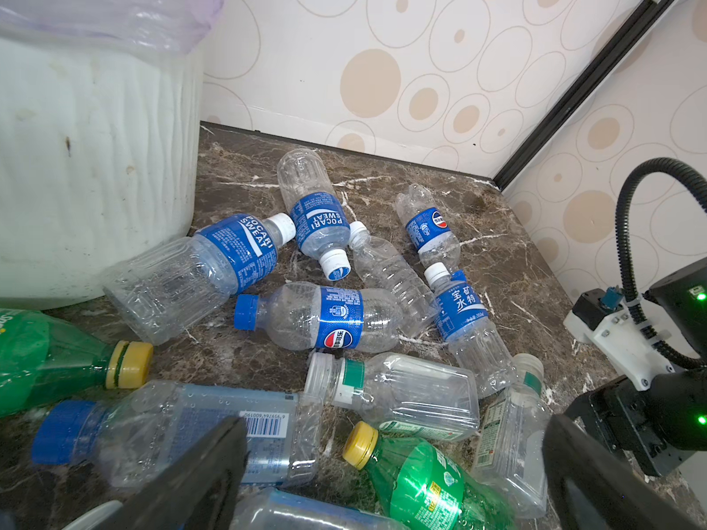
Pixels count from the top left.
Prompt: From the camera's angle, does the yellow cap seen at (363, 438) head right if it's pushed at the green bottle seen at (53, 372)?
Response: no

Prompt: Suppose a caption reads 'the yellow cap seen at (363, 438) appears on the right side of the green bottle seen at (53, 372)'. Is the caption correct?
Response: yes

